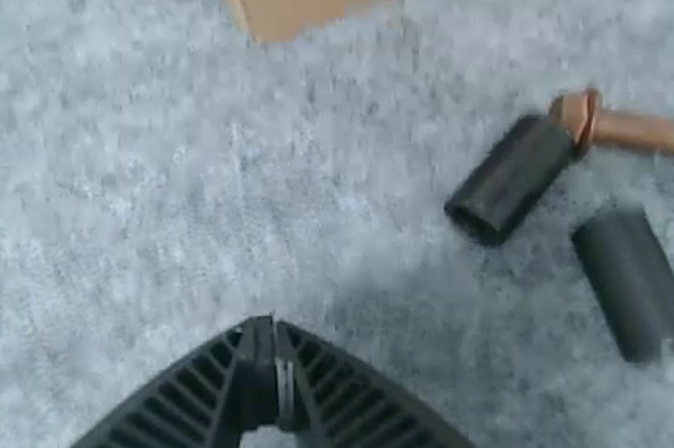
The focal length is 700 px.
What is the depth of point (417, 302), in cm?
17.8
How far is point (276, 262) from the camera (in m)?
0.185
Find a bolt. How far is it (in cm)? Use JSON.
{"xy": [670, 136], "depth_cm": 18.2}
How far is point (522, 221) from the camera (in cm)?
18.4
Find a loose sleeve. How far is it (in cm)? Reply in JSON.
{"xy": [634, 283], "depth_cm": 16.0}
